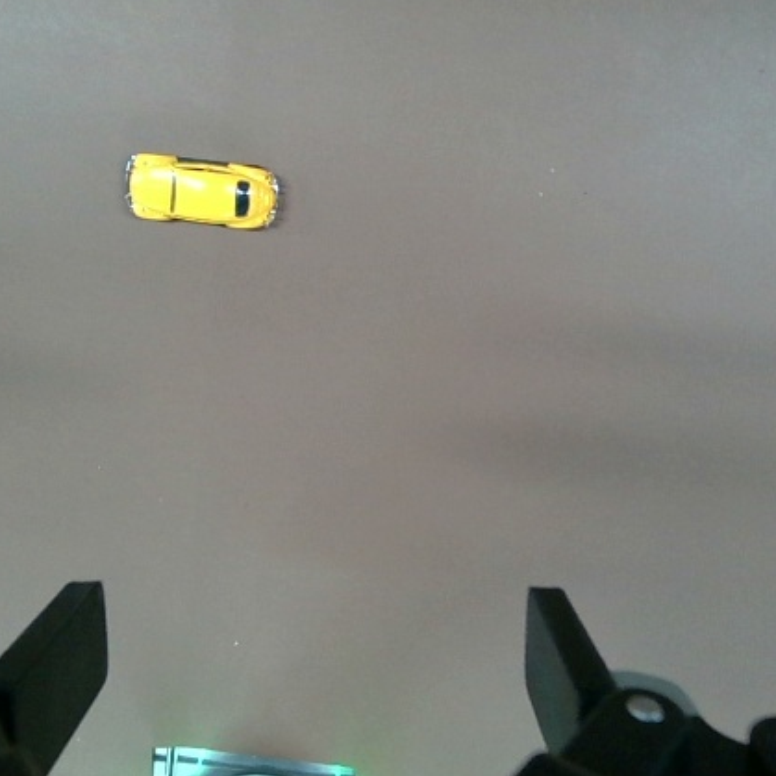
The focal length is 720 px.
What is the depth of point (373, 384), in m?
0.581
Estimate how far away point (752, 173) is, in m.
0.533
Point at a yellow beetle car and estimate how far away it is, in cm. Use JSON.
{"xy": [169, 189], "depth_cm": 51.1}
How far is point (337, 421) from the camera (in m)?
0.590
